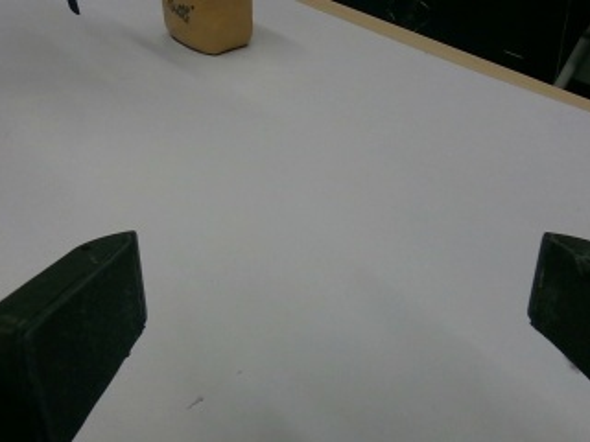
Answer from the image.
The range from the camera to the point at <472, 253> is 21.3 cm.
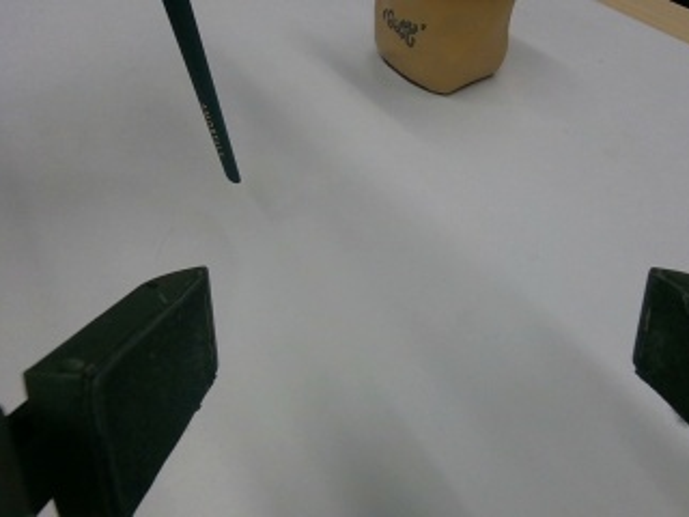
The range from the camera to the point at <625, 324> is 17.4 cm.
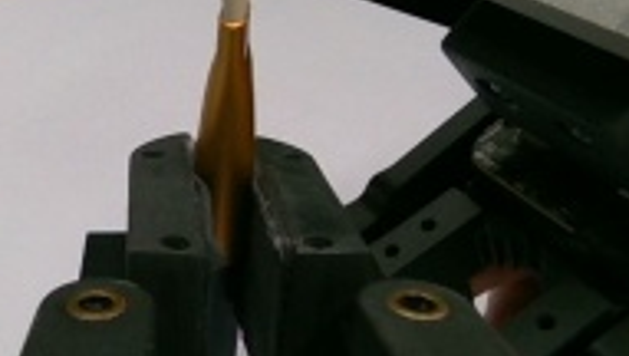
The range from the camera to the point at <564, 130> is 14.6 cm.
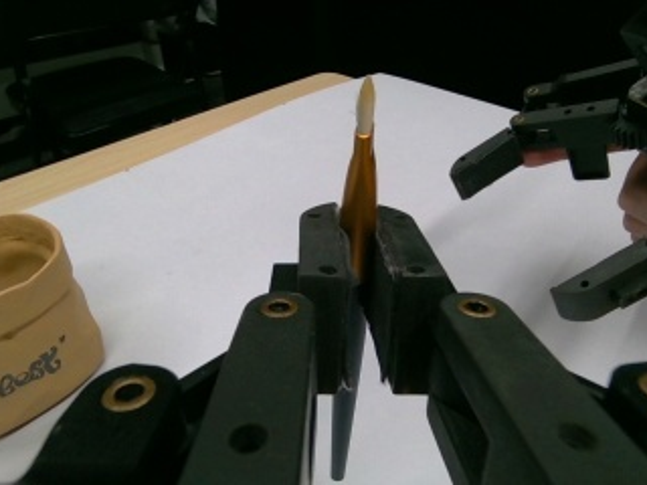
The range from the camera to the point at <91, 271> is 29.6 cm.
